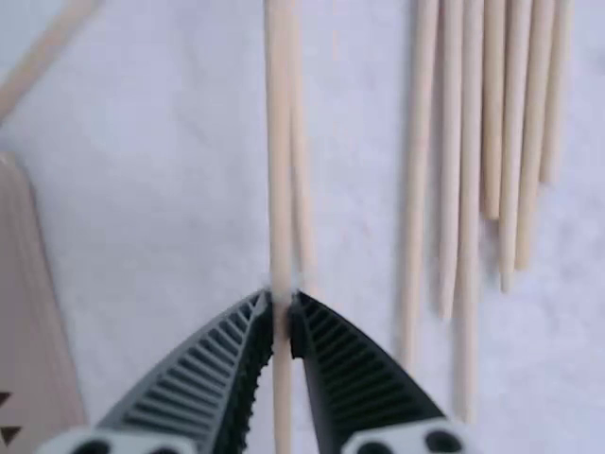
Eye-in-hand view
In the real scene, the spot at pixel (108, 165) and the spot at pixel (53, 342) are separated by 7.5 cm, point to point.
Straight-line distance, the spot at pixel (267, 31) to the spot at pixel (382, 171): 5.7 cm.
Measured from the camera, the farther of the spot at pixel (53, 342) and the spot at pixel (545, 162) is the spot at pixel (53, 342).
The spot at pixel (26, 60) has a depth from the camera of 13.5 cm.
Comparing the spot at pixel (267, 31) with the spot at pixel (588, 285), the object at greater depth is the spot at pixel (588, 285).
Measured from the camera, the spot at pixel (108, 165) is 14.7 cm away.
